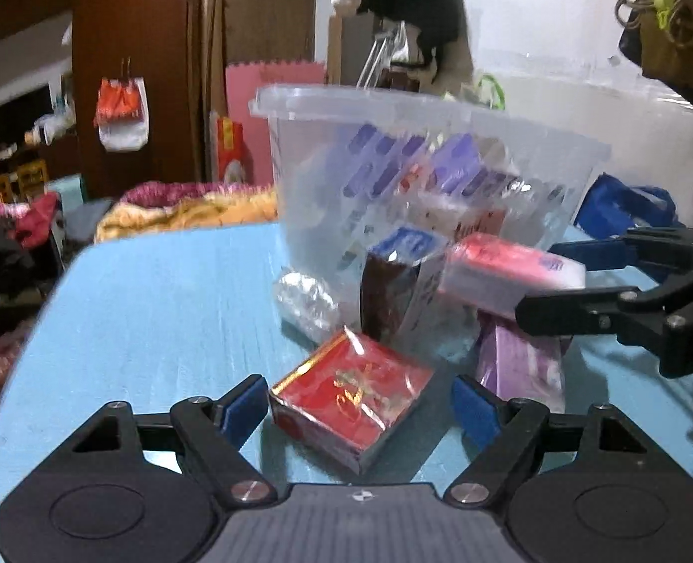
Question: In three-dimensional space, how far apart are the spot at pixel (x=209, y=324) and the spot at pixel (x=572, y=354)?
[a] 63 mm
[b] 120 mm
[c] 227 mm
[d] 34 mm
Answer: [c] 227 mm

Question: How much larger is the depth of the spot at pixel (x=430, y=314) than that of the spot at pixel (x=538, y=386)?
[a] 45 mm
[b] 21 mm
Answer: [a] 45 mm

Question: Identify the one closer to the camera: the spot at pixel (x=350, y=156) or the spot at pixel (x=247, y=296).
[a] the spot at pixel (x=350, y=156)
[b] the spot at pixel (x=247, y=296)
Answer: [a] the spot at pixel (x=350, y=156)

